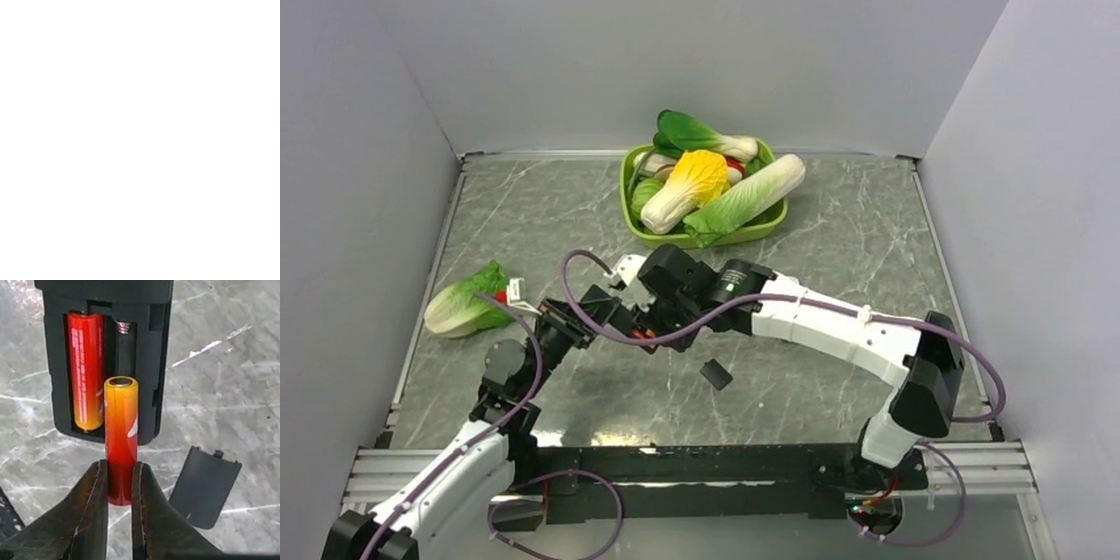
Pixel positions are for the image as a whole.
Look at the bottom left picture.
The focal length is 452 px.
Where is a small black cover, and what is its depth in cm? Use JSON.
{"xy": [205, 485], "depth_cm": 32.6}
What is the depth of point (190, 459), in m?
0.322
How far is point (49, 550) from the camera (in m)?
0.077
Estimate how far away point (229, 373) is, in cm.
30.5
